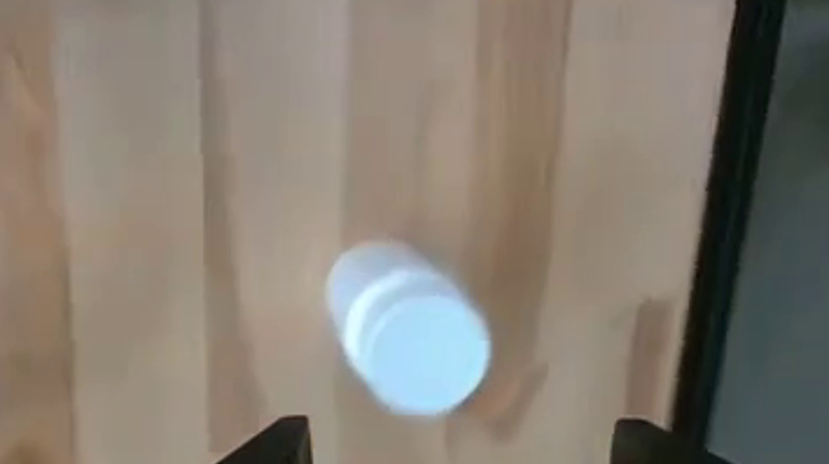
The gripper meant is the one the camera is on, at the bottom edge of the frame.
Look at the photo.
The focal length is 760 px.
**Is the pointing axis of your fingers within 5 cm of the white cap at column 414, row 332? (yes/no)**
Yes

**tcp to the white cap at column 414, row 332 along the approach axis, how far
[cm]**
Looks like 10.0 cm.

